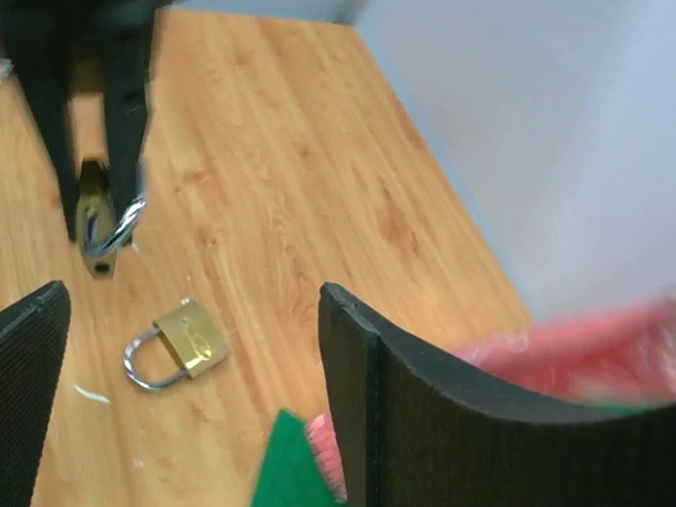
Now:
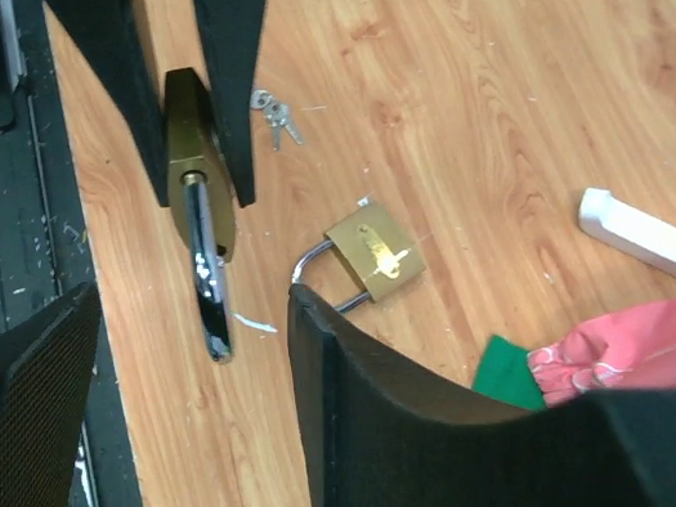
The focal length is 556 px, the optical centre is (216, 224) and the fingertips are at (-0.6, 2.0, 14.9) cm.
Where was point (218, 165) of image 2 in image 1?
[108, 209]
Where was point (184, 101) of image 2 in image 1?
[91, 174]
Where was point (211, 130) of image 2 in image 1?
[107, 191]
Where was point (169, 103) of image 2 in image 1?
[82, 175]
